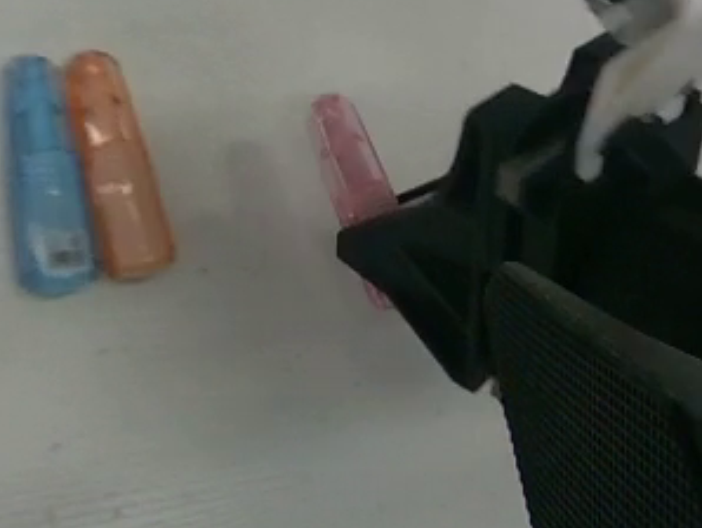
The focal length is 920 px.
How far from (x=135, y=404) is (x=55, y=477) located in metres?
0.04

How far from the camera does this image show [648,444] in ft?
0.32

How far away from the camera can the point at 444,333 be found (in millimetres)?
305

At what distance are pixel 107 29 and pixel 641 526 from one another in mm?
295

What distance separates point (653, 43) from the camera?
0.22 m

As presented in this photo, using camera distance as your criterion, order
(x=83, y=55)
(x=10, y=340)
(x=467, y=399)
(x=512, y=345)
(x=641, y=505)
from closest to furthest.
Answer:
(x=641, y=505)
(x=512, y=345)
(x=10, y=340)
(x=83, y=55)
(x=467, y=399)

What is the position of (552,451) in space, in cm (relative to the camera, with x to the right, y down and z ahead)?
(2.6, 2.4, 12.6)

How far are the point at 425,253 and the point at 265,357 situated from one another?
0.300ft

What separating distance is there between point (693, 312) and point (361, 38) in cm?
22.0

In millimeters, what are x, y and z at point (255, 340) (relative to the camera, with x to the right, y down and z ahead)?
(-37, 29, 359)

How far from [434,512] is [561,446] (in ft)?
0.93

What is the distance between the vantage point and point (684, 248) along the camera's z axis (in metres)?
0.24

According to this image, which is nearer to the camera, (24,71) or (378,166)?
(24,71)

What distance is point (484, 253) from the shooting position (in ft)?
0.87

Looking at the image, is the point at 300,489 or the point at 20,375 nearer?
the point at 20,375

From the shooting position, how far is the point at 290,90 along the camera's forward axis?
38.3cm

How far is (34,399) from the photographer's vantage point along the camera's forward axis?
1.017ft

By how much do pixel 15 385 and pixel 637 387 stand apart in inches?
9.97

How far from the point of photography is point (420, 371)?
40.1cm

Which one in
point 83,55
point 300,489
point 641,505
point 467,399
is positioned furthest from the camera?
point 467,399

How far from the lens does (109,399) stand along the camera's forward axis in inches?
12.77

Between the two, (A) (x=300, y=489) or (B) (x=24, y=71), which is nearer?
(B) (x=24, y=71)

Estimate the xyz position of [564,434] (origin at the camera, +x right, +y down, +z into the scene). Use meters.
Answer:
(0.027, 0.021, 0.122)
